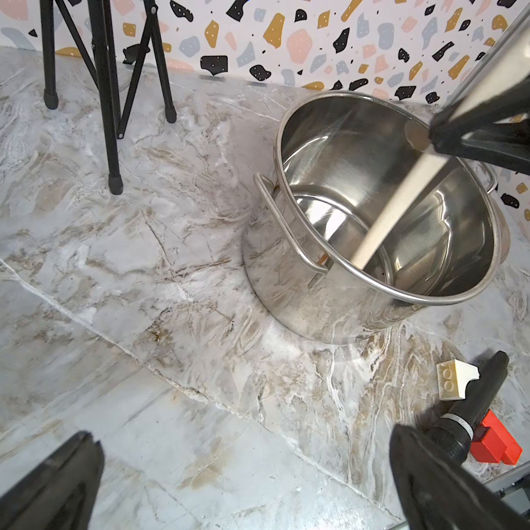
- Sideways and up-down adjustment to point the claw at the steel pot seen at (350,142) (m)? Use signs: + is right and down.
= [0.146, -0.057]
- Question for the scene: gripper goes 0.19 metres ahead in its facing direction — is the steel pot still beyond it?
= Yes.
